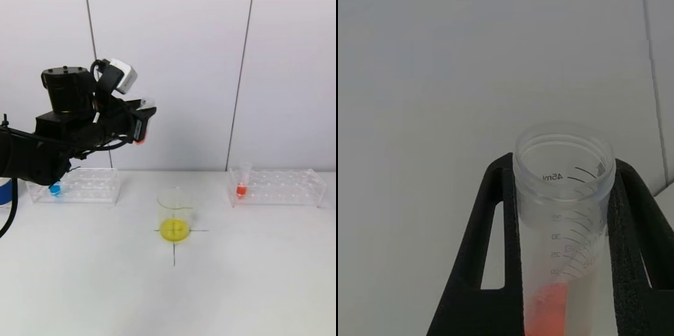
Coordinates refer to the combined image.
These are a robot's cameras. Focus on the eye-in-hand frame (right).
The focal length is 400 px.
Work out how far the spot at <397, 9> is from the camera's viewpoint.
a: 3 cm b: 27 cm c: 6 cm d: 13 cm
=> b
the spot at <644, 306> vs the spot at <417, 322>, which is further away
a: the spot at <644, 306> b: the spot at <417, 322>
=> b
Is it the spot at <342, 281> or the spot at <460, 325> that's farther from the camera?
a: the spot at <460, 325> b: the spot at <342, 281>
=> b
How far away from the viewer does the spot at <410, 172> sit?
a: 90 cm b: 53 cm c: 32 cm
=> c
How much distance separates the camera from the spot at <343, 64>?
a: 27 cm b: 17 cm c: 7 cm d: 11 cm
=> a
